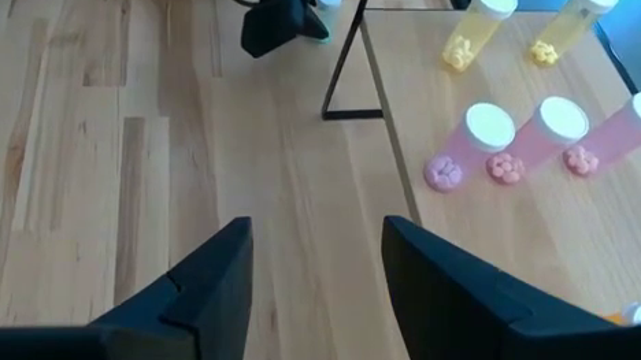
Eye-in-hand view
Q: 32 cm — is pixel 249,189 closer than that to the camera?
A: No.
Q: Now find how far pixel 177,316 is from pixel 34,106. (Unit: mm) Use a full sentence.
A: From pixel 34,106 to pixel 177,316 it is 442 mm.
